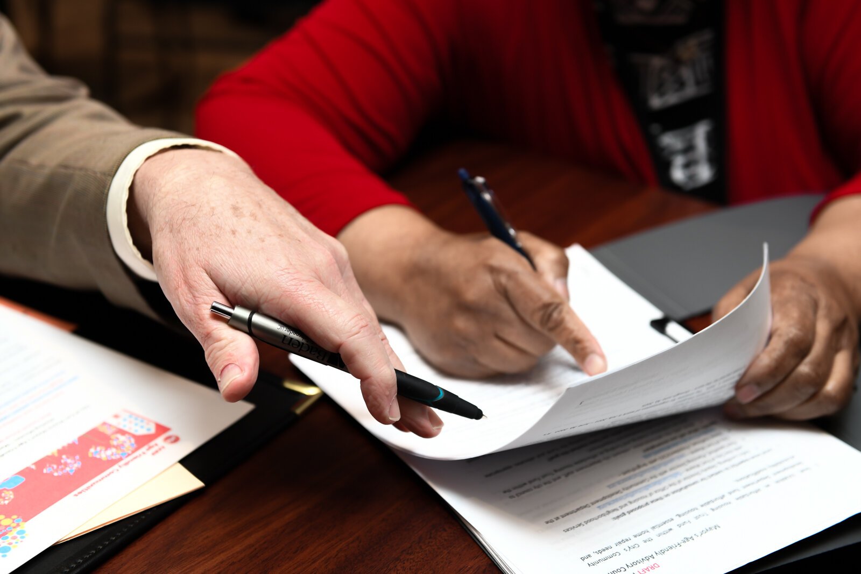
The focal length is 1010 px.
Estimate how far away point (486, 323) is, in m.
0.535
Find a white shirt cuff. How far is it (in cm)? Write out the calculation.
Position in the image: (122, 198)
Opposite edges: (117, 255), (166, 137)
Apparent size = sqrt((166 - 117)**2 + (255 - 137)**2) = 128 px
Real size ~ 6.5 cm
Distance from the camera = focal length * real size / apparent size = 1010 * 6.5 / 128 = 51.3 cm
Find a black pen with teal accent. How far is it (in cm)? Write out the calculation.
Position in the image: (328, 358)
Opposite edges: (209, 309), (483, 415)
Apparent size = sqrt((483 - 209)**2 + (415 - 309)**2) = 294 px
Real size ~ 12.7 cm
Distance from the camera = focal length * real size / apparent size = 1010 * 12.7 / 294 = 43.6 cm
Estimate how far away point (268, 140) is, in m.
0.678
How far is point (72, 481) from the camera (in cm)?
46.3
